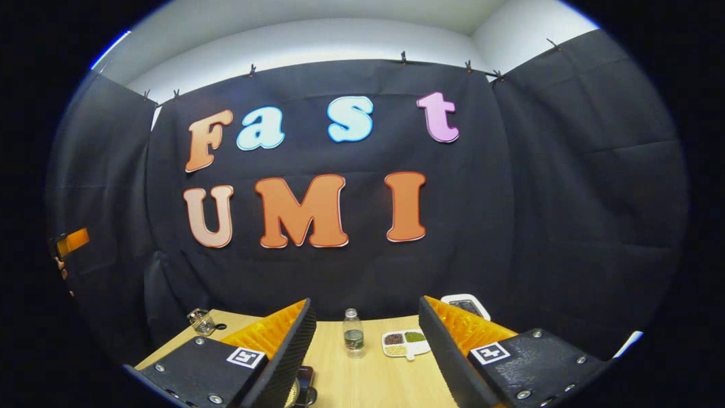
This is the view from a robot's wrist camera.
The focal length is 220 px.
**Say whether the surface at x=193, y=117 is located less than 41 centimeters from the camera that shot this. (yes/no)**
No

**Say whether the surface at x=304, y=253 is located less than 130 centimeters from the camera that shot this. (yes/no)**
Yes

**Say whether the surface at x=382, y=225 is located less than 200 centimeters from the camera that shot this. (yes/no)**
Yes

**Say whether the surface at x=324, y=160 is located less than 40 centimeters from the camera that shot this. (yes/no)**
No

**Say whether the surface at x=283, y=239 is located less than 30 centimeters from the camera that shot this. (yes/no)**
No

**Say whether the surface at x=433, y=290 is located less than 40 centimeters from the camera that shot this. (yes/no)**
No

